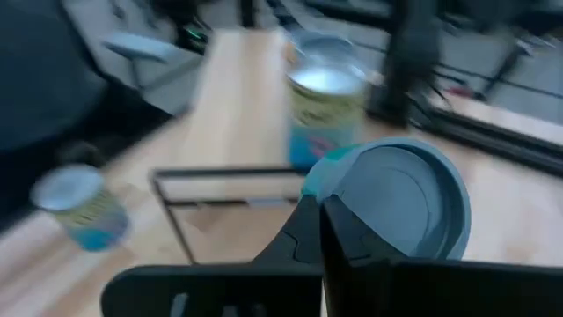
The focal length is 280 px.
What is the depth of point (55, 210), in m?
0.31
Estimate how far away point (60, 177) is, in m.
0.34
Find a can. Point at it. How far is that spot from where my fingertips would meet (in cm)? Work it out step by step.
Where the fingertips would meet: at (315, 207), depth ≈ 10.9 cm
Can: at (71, 195), depth ≈ 32.0 cm
Forward = object depth − fingertip depth = 32.0 − 10.9 = 21.1 cm
Right of the fingertips ≈ -25.8 cm
Down from the fingertips ≈ 2.2 cm
Total distance = √(forward² + right² + down²) = √(21.1² + (-25.8)² + 2.2²) = 33.4 cm
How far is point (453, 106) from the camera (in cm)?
61.3
